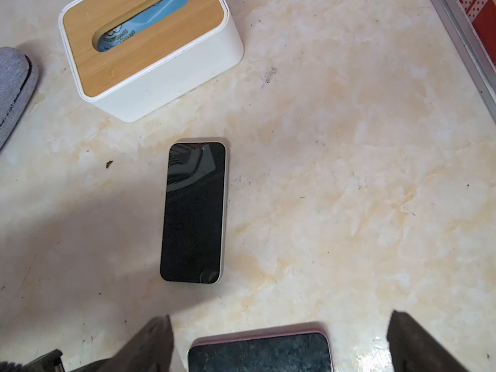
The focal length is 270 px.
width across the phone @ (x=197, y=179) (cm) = 7.3
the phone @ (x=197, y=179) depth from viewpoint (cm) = 31.5
